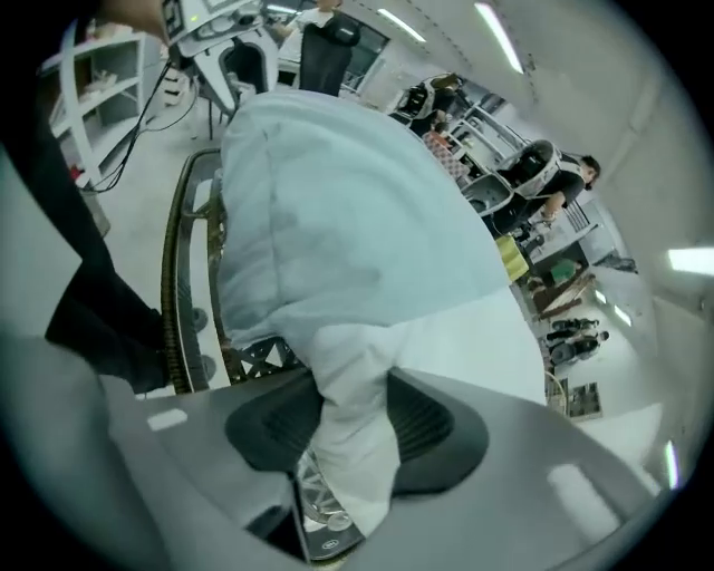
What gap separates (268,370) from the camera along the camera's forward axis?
147 millimetres

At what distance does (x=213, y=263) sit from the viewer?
16.2cm

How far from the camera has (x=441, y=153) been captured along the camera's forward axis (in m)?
1.663

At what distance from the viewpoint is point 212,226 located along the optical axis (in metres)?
0.174

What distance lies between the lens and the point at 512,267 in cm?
137.5

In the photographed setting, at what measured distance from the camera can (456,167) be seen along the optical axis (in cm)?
188.5
